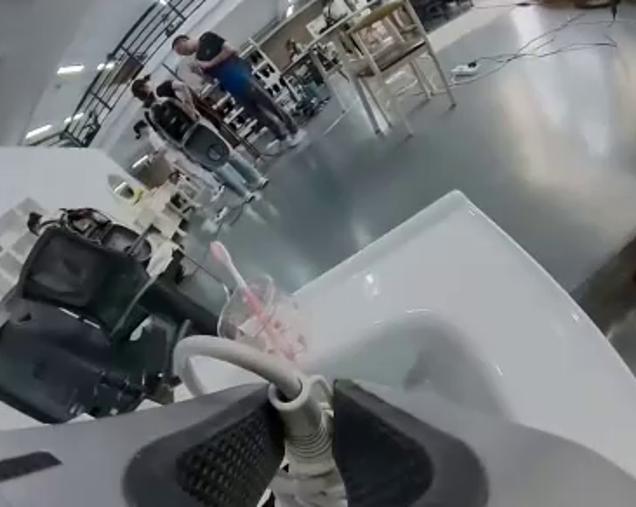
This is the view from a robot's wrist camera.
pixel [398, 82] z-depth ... 2.14m
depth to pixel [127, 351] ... 1.29m
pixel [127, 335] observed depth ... 1.17m
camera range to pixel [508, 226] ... 0.75m
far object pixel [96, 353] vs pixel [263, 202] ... Pixel [263, 202]
